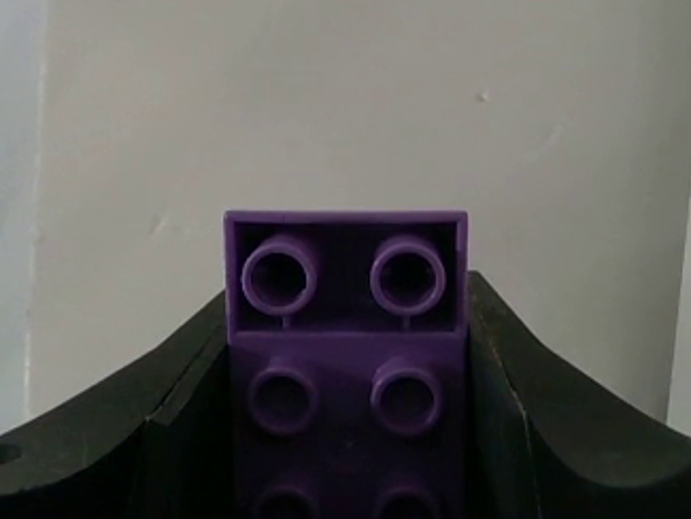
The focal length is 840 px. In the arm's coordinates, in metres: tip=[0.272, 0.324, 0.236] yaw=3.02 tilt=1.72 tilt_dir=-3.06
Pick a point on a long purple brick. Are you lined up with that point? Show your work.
Long purple brick: pixel (347, 300)
Going straight down, the gripper lands: right of the picture
Gap right in the picture ~ -0.014 m
Gap up in the picture ~ -0.033 m
Picture right, in the arm's axes = (cos(yaw), sin(yaw)) = (cos(3.02), sin(3.02)) = (-0.993, 0.121)
Picture up, in the arm's axes = (-sin(yaw), cos(yaw)) = (-0.121, -0.993)
Move = gap right * picture right + gap up * picture up = -0.014 * (-0.993, 0.121) + (-0.033) * (-0.121, -0.993) = (0.018, 0.031) m
New position = tip + move = (0.272, 0.324) + (0.018, 0.031) = (0.290, 0.355) m
Distance to move = sqrt(0.018**2 + 0.031**2) = 0.036 m
Lined up (within 0.02 m)? 0.036 >= 0.02, so no
